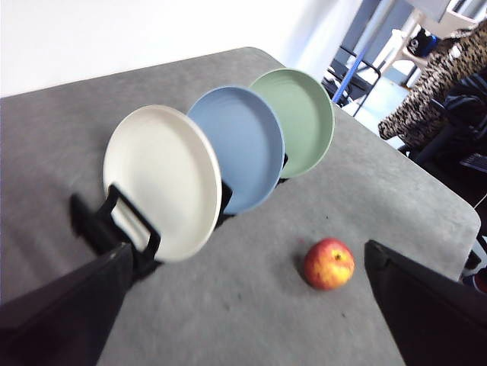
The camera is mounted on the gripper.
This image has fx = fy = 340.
Input: Which side, right or left, should the arm veer to avoid clipping the yellow plate seen at (160, 182)?
Output: right
Input: Does the yellow plate seen at (160, 182) come after or before the image centre in a left-to-right scan?
Output: before
